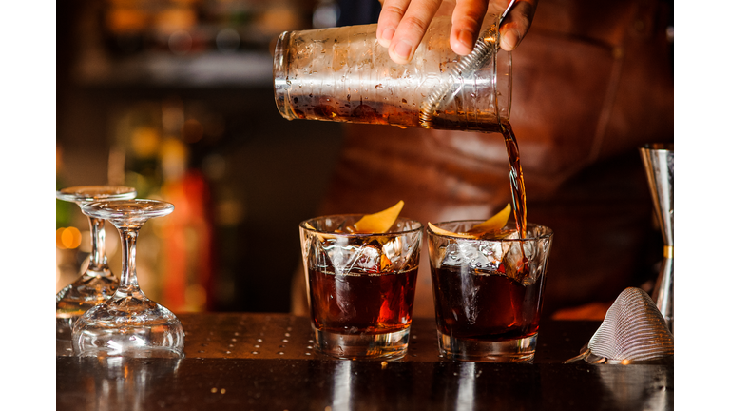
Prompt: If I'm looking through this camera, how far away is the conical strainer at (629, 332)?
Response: 0.694 m

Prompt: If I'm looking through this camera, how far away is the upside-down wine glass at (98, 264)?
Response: 0.799 m

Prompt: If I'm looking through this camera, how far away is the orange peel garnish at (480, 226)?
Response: 0.763 m

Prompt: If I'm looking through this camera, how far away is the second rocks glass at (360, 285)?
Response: 0.718 m

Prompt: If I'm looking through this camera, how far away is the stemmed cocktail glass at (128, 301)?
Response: 0.717 m

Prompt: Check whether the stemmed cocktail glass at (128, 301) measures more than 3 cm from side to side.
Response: yes

